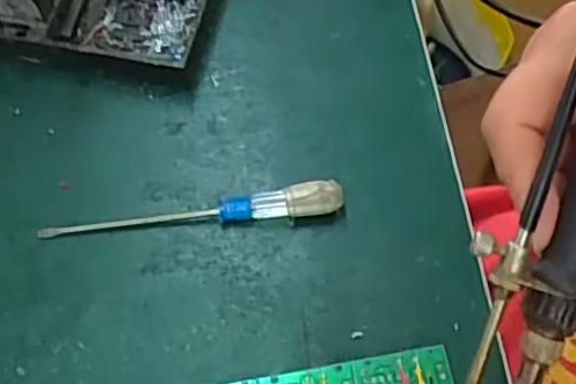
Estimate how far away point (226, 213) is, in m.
0.300
